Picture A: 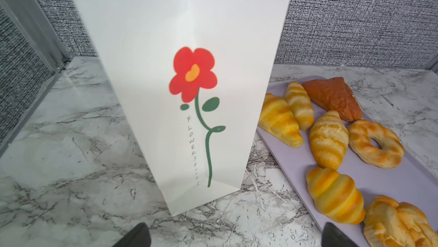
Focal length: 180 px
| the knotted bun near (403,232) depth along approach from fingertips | 9.0 centimetres. |
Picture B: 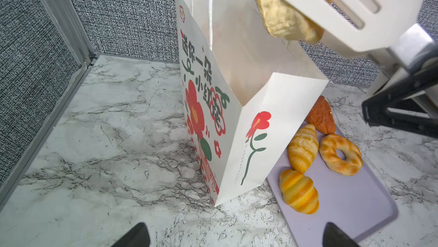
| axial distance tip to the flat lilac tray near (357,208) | 21.4 centimetres. |
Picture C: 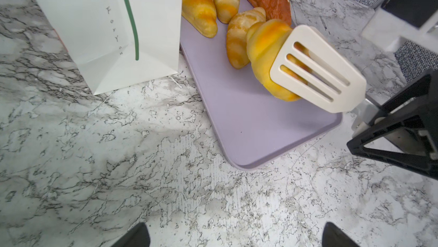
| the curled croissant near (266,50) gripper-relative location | Right 3.6 centimetres, up 7.5 centimetres, forward 13.4 centimetres. |
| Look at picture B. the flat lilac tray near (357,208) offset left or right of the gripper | Right 27.4 centimetres. |
